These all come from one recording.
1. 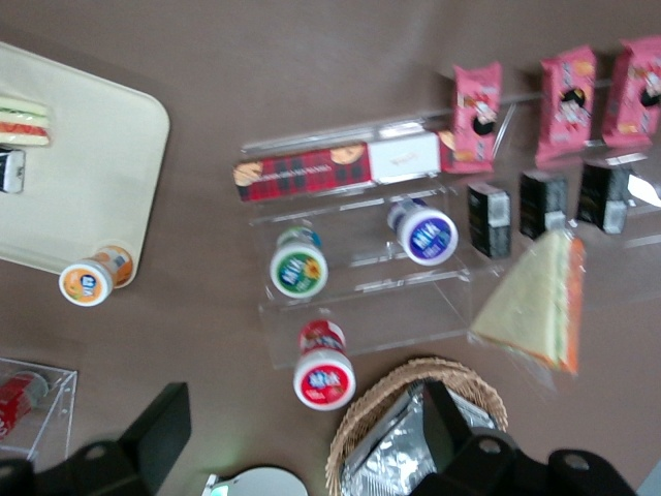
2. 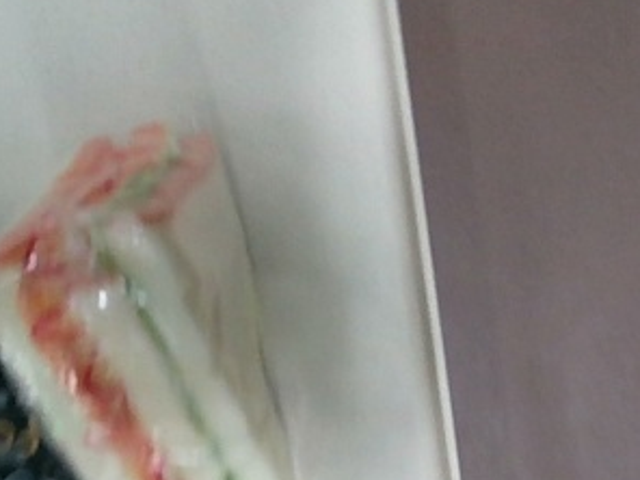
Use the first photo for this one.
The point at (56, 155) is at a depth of 50.3 centimetres.
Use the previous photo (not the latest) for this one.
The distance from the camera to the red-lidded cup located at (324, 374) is 35.9 centimetres.
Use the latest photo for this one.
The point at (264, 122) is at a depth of 28.6 centimetres.
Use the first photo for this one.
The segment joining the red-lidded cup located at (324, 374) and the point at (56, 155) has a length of 44.1 centimetres.
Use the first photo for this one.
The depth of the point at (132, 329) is 58.0 centimetres.
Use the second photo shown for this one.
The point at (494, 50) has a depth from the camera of 28.8 centimetres.
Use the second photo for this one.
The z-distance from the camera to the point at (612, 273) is 28.2 centimetres.
